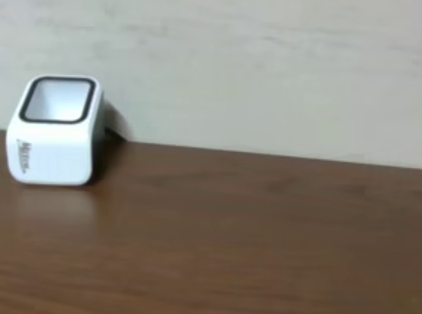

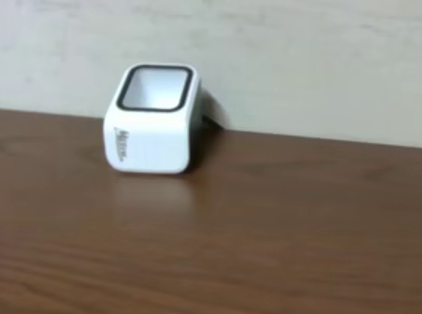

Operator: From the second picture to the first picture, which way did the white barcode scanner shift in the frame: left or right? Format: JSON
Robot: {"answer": "left"}
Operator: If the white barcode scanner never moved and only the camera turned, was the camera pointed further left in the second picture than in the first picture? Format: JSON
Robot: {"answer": "yes"}
